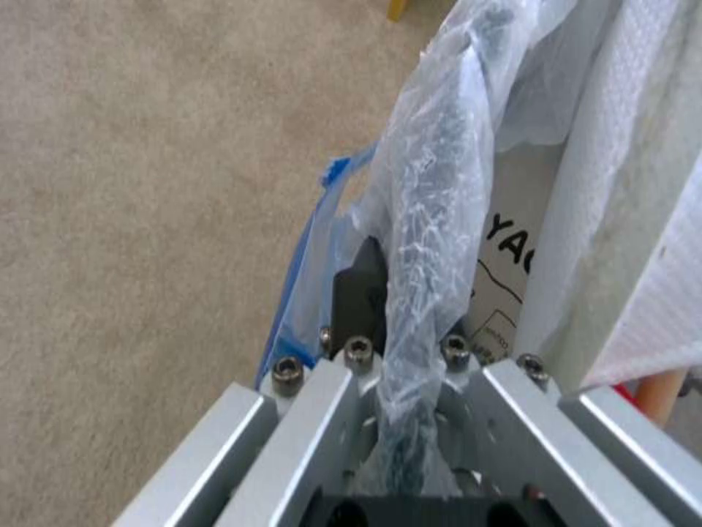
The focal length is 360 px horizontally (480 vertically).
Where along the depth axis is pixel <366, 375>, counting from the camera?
99 mm

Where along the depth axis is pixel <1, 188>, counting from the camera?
408 mm

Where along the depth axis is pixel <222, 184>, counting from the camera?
478 mm

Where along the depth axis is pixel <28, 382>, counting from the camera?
334 mm

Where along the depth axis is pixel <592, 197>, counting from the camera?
134 mm

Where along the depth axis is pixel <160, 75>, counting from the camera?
540 mm

